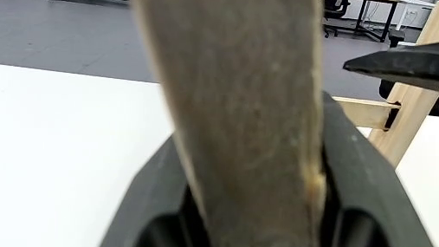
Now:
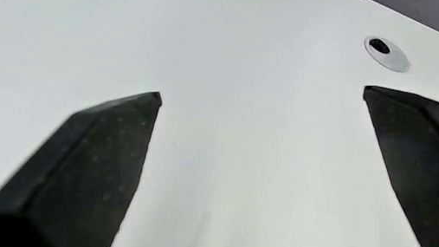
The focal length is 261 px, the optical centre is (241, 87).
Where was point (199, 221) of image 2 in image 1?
out of view
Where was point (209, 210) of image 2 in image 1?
out of view
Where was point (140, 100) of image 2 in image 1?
on the gripper
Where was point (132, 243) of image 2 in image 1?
out of view
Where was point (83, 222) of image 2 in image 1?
on the gripper
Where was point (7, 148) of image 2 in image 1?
out of view
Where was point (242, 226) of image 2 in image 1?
out of view
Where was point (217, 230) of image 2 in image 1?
out of view
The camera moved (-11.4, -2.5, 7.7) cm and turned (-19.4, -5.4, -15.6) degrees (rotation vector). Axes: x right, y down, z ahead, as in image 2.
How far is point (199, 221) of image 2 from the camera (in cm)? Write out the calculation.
Same point in image 1: out of view, so can't triangulate
Depth ≈ 16.0 cm
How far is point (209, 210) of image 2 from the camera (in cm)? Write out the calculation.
Same point in image 1: out of view, so can't triangulate
Depth ≈ 16.6 cm
